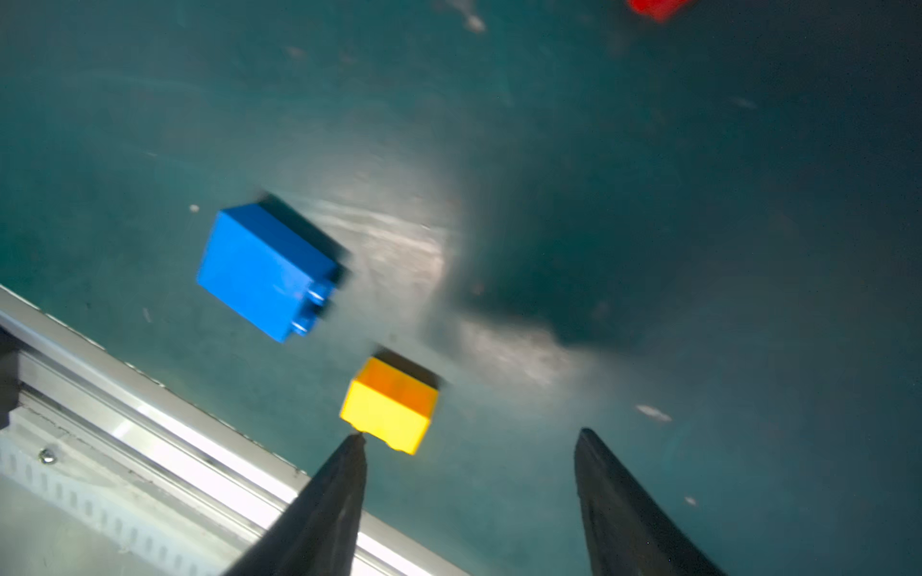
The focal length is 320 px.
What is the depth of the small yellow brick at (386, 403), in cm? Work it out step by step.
Real size ≈ 3.3 cm
Endpoints: (350, 385), (428, 425)
Size in pixels = √((428 - 350)² + (425 - 385)²) = 88 px
Depth = focal length · real size / size in pixels = 320 · 3.3 / 88 = 12.0 cm
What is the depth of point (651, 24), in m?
0.089
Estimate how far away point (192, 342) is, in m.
0.150
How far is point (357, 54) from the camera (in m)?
0.103
